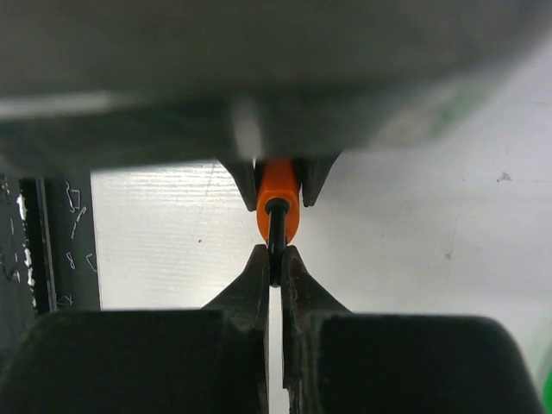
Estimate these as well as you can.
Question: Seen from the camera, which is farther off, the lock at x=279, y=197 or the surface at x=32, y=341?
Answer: the lock at x=279, y=197

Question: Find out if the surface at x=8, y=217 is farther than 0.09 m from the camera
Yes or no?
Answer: yes

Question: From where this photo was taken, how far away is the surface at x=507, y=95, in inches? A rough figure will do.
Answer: about 8 in

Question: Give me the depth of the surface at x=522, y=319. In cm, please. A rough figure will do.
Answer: about 23 cm

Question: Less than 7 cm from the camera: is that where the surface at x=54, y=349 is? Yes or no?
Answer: yes

